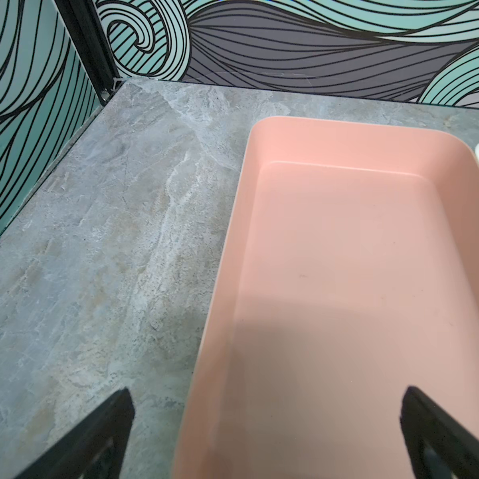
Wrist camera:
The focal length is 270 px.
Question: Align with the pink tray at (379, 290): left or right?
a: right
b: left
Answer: a

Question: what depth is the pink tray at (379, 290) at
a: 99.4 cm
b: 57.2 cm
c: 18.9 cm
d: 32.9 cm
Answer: c

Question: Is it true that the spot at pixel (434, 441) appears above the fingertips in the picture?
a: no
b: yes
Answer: a

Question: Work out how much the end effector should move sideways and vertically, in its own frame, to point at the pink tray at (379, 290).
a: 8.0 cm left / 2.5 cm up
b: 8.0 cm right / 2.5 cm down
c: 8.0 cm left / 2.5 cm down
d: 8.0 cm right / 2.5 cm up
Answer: b

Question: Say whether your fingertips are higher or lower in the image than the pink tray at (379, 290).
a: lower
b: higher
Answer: a

